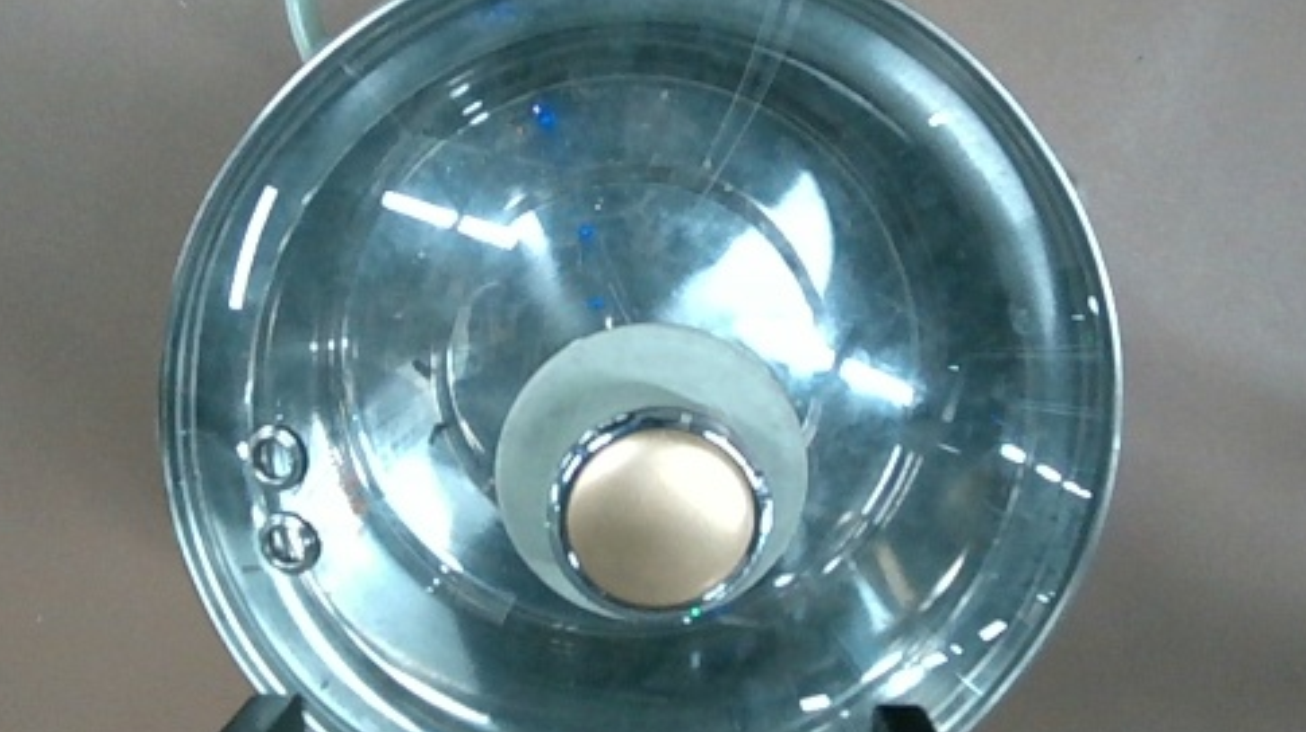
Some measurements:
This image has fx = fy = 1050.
- Grasp planning: width of the metallic knob near <661, 509>? (Unit: cm)
= 3.6
- How far away does the metallic knob near <661, 509> sit from the point where this was shot? (Unit: cm)
= 19.7
